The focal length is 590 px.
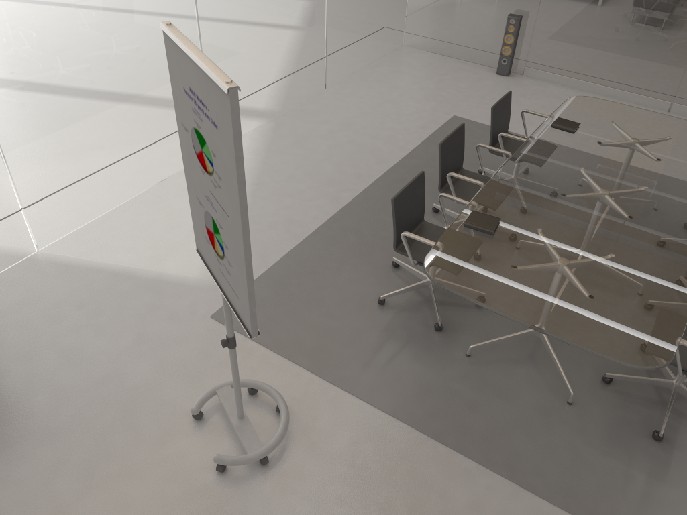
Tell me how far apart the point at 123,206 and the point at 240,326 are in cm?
177

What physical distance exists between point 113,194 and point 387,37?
4.42 meters

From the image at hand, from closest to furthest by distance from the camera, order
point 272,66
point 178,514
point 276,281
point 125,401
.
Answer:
point 178,514, point 125,401, point 276,281, point 272,66

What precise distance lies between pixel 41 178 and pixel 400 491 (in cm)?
322

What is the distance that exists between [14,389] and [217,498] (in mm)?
1426

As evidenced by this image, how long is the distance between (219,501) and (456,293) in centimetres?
160

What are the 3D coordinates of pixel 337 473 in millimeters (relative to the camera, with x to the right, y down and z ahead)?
(-30, 1121, 3083)

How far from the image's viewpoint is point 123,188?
193 inches

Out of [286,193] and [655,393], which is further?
[286,193]

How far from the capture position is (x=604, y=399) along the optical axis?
11.5ft

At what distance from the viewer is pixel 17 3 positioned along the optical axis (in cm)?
364

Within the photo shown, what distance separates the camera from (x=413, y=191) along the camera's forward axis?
3.88m

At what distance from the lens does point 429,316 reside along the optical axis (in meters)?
4.00

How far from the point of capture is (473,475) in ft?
10.2

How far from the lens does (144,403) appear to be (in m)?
3.39

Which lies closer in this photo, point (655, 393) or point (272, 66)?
point (655, 393)

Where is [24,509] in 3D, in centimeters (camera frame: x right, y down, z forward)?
(-154, 122, 288)

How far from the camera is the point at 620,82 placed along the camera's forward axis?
683cm

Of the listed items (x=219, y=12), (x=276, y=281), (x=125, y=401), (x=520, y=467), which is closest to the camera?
(x=520, y=467)

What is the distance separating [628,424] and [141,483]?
105 inches

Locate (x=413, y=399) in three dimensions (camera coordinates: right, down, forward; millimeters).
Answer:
(408, 830, 3463)

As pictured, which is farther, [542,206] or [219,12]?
[219,12]

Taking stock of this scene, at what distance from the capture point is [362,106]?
656 cm
